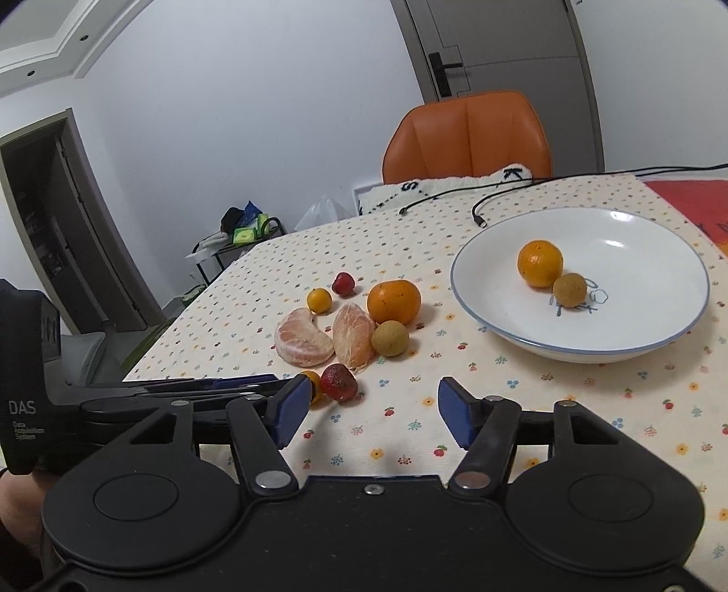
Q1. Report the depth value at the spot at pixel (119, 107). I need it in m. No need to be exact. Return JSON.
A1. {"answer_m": 1.7}

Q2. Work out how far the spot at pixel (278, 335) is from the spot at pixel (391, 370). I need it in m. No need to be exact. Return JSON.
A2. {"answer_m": 0.1}

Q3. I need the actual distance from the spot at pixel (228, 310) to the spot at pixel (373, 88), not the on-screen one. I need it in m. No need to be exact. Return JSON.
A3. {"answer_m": 1.5}

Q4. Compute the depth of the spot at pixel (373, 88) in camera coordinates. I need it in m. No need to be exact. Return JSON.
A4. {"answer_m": 1.5}

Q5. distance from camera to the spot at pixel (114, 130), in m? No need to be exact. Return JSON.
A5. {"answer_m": 1.8}

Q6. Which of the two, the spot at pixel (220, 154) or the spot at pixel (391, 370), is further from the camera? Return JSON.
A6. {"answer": "spot at pixel (220, 154)"}

